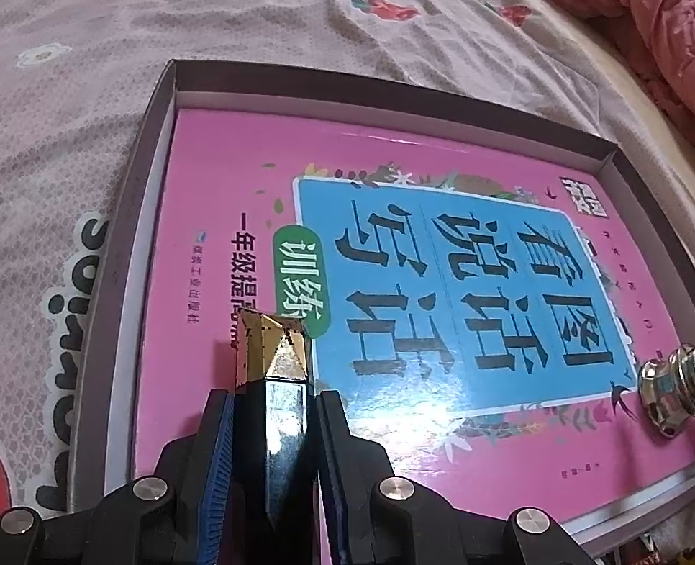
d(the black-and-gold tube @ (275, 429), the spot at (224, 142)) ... 15 cm.
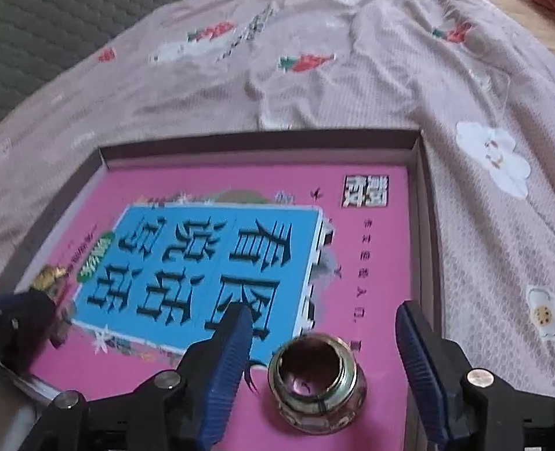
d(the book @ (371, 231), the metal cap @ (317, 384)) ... 11 cm.
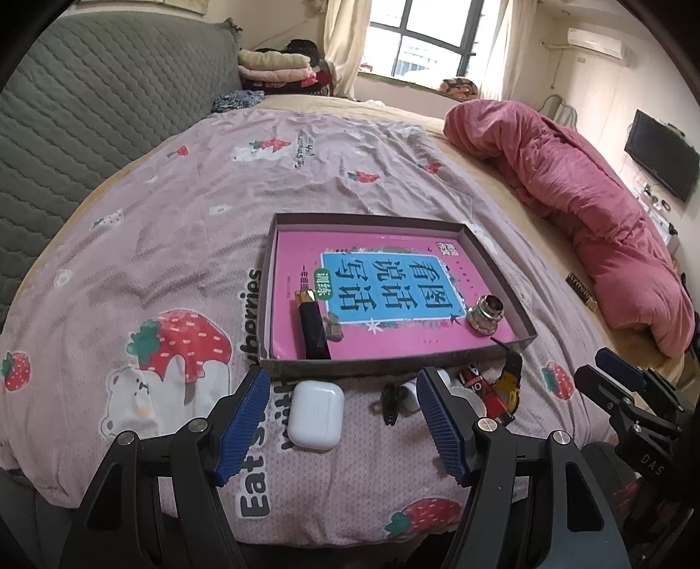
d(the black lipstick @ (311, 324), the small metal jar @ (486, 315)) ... 19 cm.
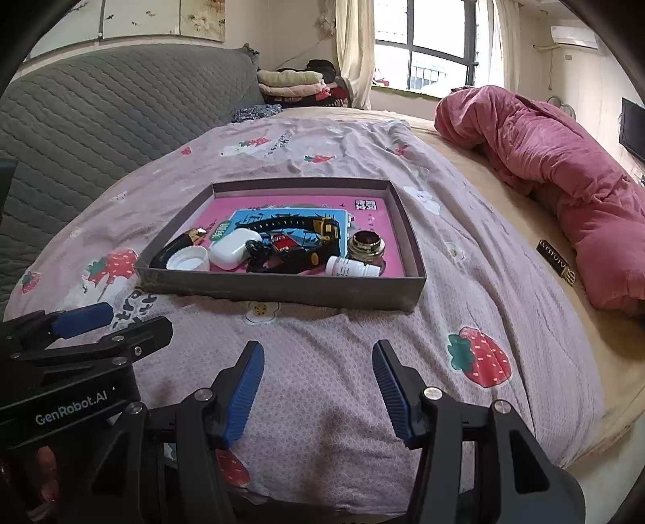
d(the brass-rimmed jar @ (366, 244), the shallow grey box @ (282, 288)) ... 9 cm.
